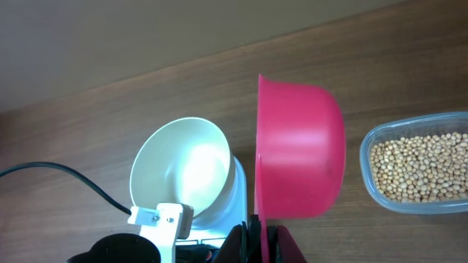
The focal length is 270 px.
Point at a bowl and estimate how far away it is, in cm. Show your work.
Location: (463, 122)
Edge pixels: (434, 114), (446, 212)
Apparent span = sqrt((446 - 434)**2 + (212 - 114)**2) = 99 px
True span ~ 12.3 cm
Distance = focal length * true span / apparent span = 270 * 12.3 / 99 = 33.5 cm
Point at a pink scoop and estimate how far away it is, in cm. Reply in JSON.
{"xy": [300, 136], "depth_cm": 11.6}
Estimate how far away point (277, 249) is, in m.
0.075
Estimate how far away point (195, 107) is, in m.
0.571
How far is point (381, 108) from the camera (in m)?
0.442
